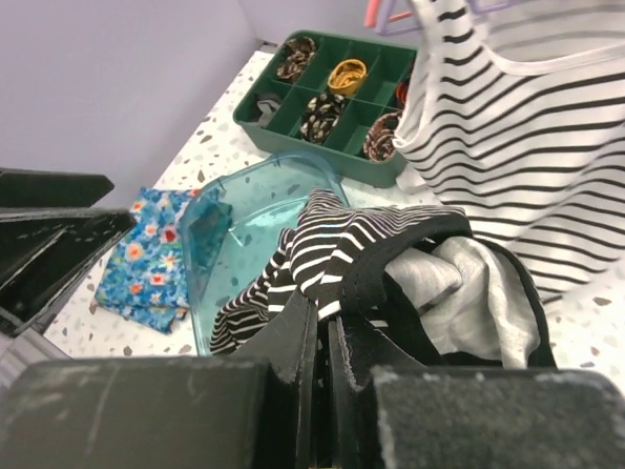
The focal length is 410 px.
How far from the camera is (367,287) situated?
0.115m

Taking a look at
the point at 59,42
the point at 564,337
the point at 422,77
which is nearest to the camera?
the point at 422,77

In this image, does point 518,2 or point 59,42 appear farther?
point 59,42

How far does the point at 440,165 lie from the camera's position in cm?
41.3

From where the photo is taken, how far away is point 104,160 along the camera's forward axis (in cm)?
73.8

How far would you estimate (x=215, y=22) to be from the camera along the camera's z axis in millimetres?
832

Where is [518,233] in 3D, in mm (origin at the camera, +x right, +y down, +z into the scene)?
(216, -1, 424)

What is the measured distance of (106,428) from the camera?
3.1 centimetres

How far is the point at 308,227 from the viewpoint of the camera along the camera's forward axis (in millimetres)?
144

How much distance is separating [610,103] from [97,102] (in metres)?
0.710

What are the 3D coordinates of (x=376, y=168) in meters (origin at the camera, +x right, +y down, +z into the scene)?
(0.095, -0.097, 0.610)

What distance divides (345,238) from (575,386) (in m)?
0.096

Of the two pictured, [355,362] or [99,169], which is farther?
[99,169]

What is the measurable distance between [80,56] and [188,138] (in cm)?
26.1

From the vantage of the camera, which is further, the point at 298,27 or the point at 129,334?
the point at 298,27

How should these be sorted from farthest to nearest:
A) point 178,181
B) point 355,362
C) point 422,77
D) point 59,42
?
point 178,181
point 59,42
point 422,77
point 355,362

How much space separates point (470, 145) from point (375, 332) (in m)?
0.337

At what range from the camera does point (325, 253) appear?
126 millimetres

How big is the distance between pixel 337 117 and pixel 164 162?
1.258 feet

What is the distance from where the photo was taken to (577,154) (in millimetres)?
353

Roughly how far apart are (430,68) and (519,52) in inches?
3.13

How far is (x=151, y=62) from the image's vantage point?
0.748 m

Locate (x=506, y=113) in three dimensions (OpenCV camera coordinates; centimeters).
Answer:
(17.2, -10.7, 35.9)
